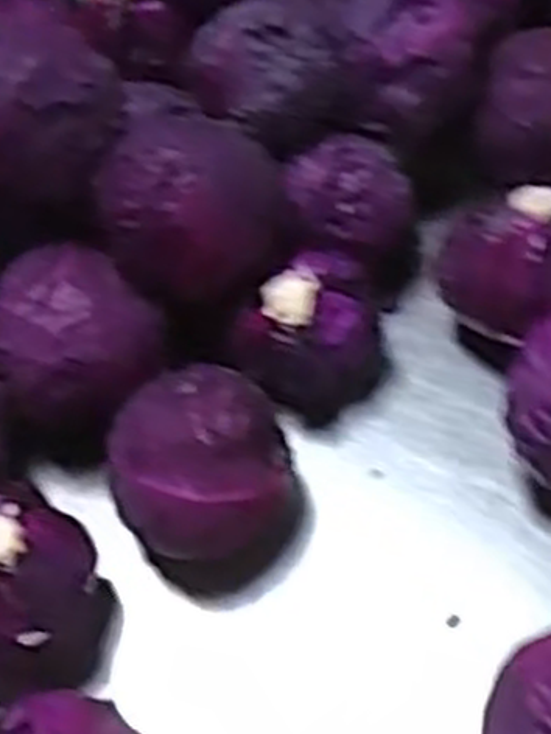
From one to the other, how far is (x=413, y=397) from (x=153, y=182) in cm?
22.7

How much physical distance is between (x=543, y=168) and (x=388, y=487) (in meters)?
0.260

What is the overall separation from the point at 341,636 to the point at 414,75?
1.226ft

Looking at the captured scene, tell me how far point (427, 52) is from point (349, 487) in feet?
0.970

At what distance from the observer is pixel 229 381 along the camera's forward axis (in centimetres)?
73.2

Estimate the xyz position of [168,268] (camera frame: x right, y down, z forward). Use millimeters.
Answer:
(-65, -61, 762)

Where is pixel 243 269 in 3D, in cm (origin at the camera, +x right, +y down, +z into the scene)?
(-2.0, -6.2, 78.4)

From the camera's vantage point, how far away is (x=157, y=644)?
76.2cm

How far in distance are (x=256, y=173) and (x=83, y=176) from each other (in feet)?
0.355

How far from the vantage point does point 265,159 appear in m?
0.804

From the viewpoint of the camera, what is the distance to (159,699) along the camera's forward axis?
740mm

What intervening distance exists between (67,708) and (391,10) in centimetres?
49.3

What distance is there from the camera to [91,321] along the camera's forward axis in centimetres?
75.5

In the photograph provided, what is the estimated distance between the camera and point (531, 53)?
2.800 ft

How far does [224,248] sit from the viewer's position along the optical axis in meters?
0.773

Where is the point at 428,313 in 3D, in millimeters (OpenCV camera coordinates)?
(109, -38, 867)

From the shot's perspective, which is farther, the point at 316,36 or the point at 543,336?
the point at 316,36

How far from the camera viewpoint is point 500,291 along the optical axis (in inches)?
30.35

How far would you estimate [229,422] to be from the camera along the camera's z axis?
715mm
